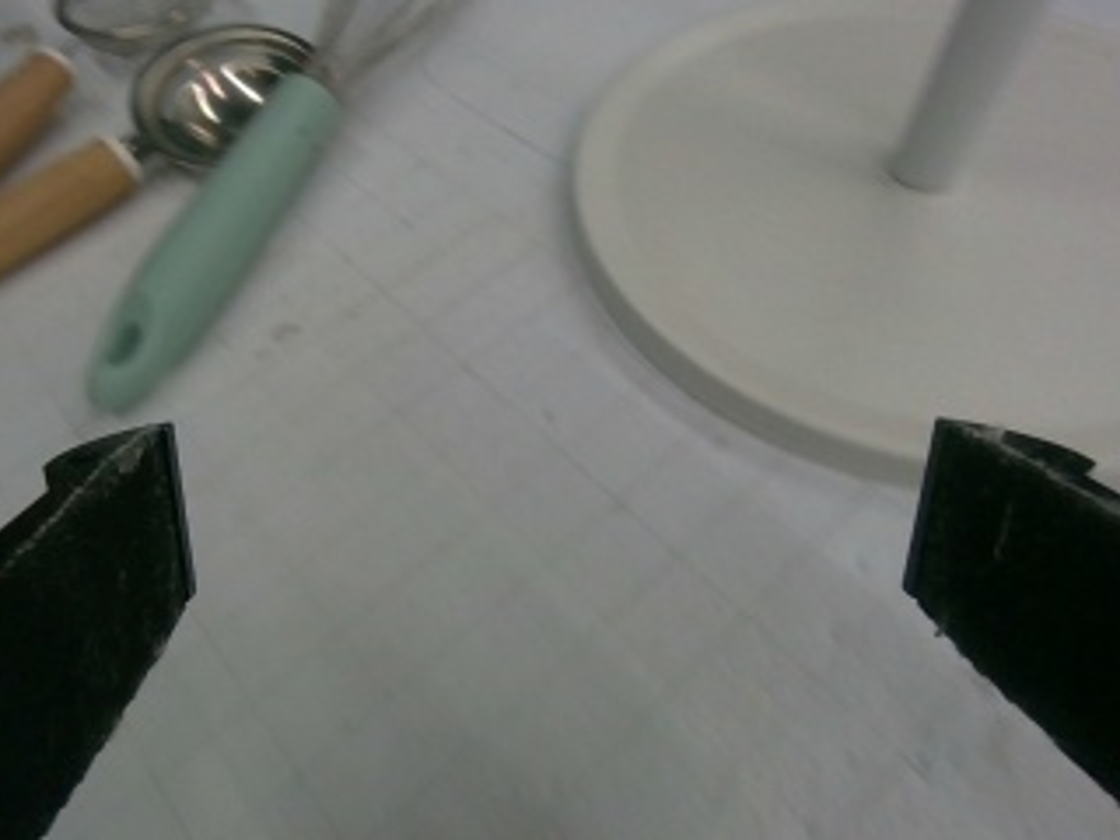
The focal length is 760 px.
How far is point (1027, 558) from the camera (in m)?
0.074
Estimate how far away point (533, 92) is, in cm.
28.4
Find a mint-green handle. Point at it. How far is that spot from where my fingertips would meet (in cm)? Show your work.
Where the fingertips would meet: pixel (526, 462), depth: about 11.2 cm
Mint-green handle: pixel (201, 260), depth: about 21.9 cm
Ahead = object depth - fingertip depth = 21.9 - 11.2 = 10.7 cm
Right of the fingertips: about -8.5 cm
Down from the fingertips: about -5.2 cm
Total distance = sqrt(ahead^2 + right^2 + down^2) = sqrt(10.7^2 + (-8.5)^2 + (-5.2)^2) = 14.6 cm
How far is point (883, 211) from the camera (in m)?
0.220
